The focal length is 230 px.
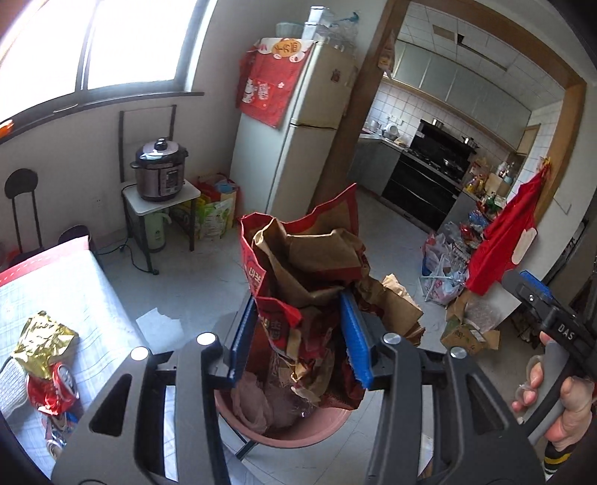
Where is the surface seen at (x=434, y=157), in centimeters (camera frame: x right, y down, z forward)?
(185.4, -111.2, 259.9)

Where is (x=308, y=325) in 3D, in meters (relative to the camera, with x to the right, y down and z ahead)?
(0.004, 0.039, 0.100)

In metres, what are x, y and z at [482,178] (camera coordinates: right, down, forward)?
(2.458, -0.813, 2.273)

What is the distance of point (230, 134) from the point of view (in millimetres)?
1539

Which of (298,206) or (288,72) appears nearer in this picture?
(288,72)

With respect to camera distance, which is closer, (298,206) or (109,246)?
(109,246)

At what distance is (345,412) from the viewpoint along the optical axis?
0.311 metres

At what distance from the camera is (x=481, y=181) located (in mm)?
2244

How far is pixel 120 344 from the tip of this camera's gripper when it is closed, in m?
0.307

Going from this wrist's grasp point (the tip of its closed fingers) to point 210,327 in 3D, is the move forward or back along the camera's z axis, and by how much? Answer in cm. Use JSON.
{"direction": "forward", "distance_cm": 93.0}

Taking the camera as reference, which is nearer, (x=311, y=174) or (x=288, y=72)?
(x=288, y=72)

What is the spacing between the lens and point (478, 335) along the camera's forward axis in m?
1.212

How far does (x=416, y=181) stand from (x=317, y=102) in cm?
203.5

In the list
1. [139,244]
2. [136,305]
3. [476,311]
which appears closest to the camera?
[136,305]

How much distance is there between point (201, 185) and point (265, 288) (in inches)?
64.23

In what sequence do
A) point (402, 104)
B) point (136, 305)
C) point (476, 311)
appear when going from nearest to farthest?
point (136, 305) < point (476, 311) < point (402, 104)

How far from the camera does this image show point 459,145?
2.375 m

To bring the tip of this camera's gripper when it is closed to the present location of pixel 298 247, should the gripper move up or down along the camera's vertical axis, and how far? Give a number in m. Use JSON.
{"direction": "up", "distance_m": 0.031}

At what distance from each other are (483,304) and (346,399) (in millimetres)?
1862

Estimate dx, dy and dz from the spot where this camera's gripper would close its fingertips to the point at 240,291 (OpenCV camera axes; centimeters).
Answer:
(-34.1, 26.9, 117.1)

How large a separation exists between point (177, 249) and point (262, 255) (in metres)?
1.495

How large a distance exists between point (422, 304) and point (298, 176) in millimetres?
1411

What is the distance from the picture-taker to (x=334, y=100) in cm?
124.5

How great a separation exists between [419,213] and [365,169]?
3.100ft

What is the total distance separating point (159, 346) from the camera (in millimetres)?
867

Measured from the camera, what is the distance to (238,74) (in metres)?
1.228

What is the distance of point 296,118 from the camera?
113.2 centimetres
